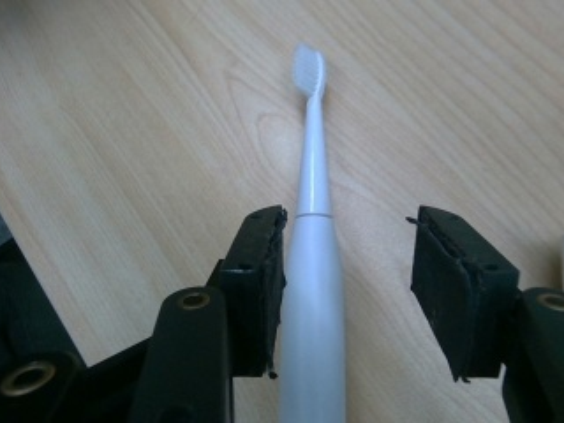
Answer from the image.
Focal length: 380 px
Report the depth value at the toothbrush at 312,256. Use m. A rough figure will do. Somewhere near 0.15 metres.
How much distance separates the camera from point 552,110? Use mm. It's roughly 170 millimetres from the lens.
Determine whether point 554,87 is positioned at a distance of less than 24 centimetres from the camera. yes
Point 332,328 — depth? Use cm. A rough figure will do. Looks like 14 centimetres.
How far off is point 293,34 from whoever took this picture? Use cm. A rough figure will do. That's 20 centimetres.
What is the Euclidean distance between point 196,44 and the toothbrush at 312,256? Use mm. 133 millimetres
